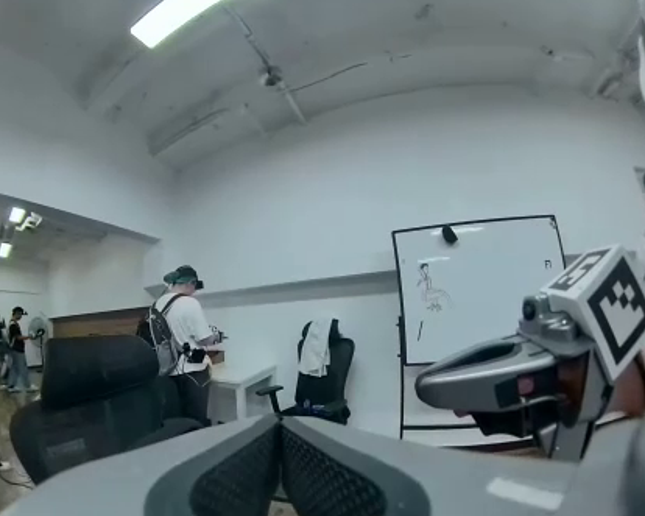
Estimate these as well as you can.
- Find the real distance, not the image one, between the point at x=206, y=192 and the point at x=415, y=339. I need it in m.
= 2.43
- So how far away from us is the point at x=206, y=192 in this picture in m?
= 2.38
- Need depth of the point at x=120, y=215 from the camera. I need it in m.
= 1.79
- I need to know: is the point at x=242, y=289 nearer the camera than the point at x=451, y=326 is?
= no
- Which is further off, the point at x=349, y=275 or the point at x=123, y=272?
= point at x=123, y=272
- If you stretched a string from the point at x=123, y=272 straight to the point at x=451, y=326, how long would it be in m?
= 3.84
